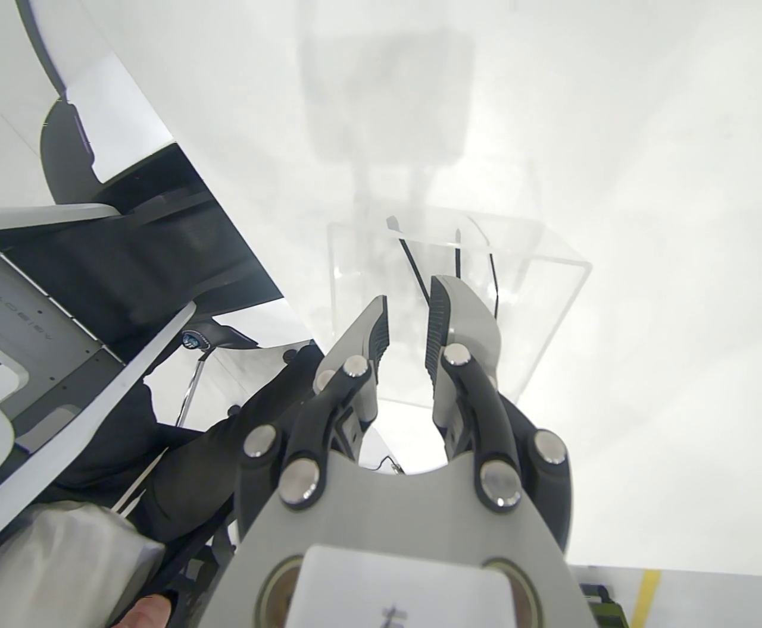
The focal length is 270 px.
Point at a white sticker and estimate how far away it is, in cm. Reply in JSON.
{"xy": [342, 587], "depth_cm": 4.4}
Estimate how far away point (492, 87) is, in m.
0.102
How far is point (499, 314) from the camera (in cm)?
15.3
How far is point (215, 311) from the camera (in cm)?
60.1
